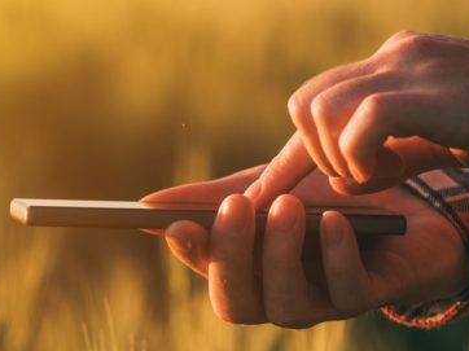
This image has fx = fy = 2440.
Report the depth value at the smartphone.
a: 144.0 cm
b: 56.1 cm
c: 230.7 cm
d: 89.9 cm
d
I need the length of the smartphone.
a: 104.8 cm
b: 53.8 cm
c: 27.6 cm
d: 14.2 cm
d
